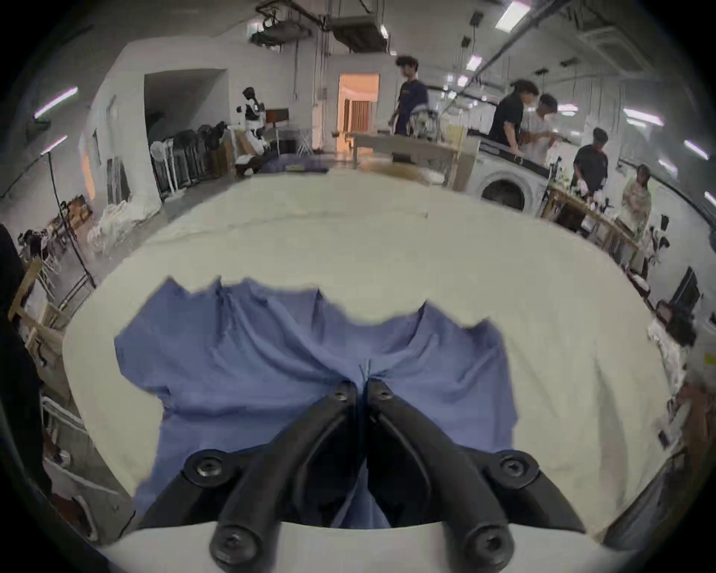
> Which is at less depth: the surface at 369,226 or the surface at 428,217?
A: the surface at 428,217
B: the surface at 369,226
B
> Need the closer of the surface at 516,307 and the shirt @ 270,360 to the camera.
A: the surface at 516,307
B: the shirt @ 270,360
B
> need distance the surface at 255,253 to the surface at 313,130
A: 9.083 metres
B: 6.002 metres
B
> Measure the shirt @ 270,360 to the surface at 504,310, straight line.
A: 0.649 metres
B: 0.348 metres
B
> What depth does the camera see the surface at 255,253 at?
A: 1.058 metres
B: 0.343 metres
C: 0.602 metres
B
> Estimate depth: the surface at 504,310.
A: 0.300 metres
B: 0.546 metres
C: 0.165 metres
A
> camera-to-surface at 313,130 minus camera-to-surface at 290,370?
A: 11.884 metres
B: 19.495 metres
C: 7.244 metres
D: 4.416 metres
D
